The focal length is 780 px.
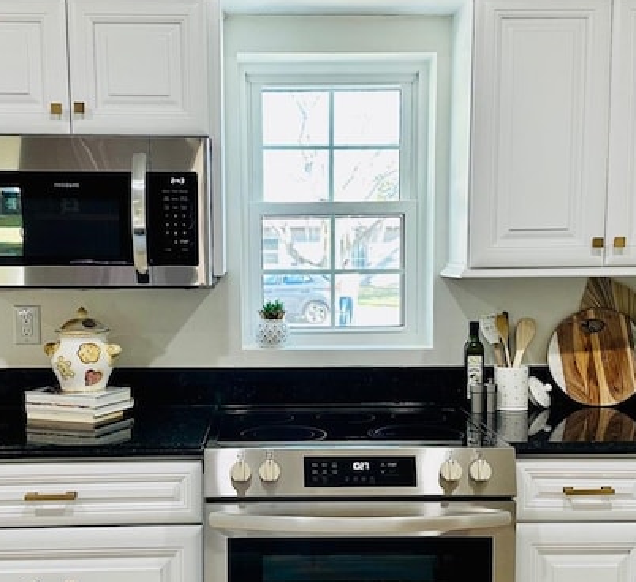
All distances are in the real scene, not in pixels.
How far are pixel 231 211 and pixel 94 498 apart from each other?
1.10 m

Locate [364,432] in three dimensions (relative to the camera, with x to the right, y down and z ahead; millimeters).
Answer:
(138, 417, 2288)

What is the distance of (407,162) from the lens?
9.18 feet

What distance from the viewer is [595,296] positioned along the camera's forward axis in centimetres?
267

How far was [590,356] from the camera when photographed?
8.67ft

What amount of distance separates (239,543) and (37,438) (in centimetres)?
64

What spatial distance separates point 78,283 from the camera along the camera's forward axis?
7.65 feet

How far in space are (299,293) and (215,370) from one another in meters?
0.41

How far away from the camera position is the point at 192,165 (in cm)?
228

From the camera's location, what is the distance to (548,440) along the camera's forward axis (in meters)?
2.12

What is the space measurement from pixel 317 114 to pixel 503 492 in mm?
1470

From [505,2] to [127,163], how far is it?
47.1 inches

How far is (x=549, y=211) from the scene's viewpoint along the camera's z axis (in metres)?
2.34

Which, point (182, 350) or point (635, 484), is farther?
point (182, 350)

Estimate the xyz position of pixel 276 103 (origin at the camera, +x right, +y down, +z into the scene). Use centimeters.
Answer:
(-14, -66, 279)

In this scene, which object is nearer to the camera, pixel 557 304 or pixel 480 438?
pixel 480 438

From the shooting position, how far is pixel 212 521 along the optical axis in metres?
2.03

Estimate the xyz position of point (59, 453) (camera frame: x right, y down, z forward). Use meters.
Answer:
(-0.68, 0.43, 2.09)

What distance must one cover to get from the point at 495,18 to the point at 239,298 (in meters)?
1.22

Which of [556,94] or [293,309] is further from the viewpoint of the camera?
[293,309]

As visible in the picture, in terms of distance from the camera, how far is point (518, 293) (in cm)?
268
